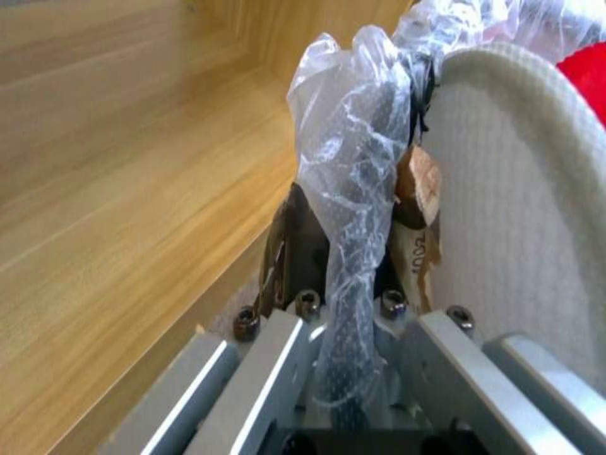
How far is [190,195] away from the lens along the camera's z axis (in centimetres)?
35.6

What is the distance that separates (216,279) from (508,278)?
0.267 m

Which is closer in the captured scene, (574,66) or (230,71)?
(574,66)

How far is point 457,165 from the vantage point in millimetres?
127

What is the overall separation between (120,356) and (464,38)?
0.970 ft

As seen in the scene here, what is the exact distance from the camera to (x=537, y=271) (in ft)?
0.340

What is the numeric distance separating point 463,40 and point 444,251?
2.81 inches

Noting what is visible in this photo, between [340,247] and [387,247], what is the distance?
28 mm

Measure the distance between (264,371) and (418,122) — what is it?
9.9cm

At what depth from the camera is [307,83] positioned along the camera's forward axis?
0.129 metres

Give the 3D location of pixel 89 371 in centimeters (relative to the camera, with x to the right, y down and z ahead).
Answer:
(-17.2, 8.6, 24.6)

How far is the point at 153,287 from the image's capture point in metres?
0.294

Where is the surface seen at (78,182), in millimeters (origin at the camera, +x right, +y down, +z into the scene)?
(-232, -36, 316)

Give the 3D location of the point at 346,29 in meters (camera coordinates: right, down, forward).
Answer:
(0.059, -0.201, 0.411)

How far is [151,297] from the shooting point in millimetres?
289

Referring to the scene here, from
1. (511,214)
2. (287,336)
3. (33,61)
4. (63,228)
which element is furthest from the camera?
(33,61)

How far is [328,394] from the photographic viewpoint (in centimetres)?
10.3

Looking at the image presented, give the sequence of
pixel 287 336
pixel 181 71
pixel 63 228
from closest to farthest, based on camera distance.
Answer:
pixel 287 336
pixel 63 228
pixel 181 71

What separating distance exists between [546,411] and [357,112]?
8.6 cm

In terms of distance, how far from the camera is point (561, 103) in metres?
0.093

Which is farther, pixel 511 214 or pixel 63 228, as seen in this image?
pixel 63 228

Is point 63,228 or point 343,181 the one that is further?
point 63,228

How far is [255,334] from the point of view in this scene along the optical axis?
97 mm
